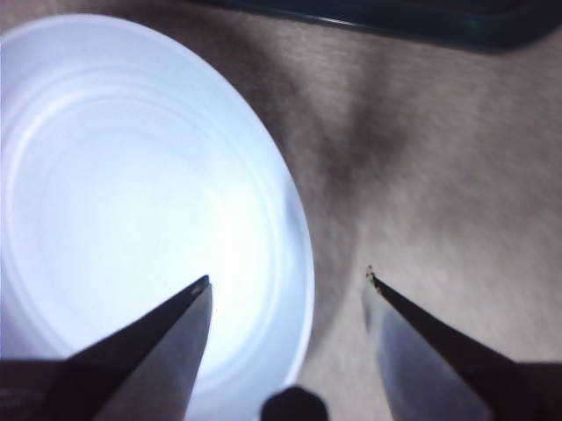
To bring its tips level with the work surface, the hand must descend 4 centimetres.
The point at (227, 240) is 0 centimetres above the work surface.
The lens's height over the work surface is 16 centimetres.
